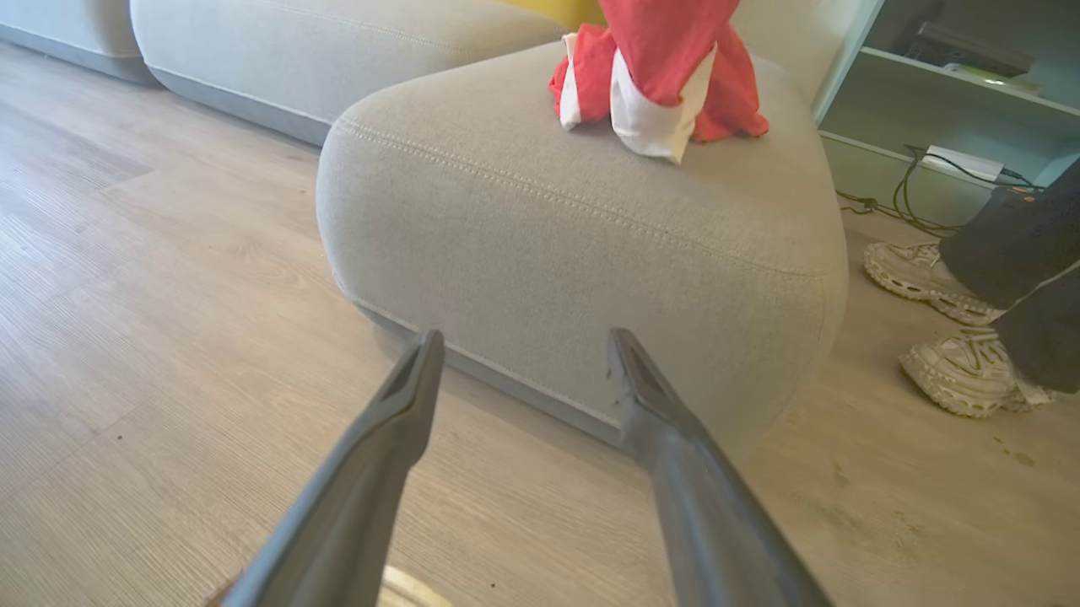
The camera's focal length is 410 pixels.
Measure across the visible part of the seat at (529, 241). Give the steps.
Real size: about 55.8 cm
Endpoints: (319, 226), (847, 264)
Size in pixels = sqrt((847 - 319)^2 + (264 - 226)^2) = 529 px
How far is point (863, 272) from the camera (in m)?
1.040
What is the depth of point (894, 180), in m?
1.331
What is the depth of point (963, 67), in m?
1.139
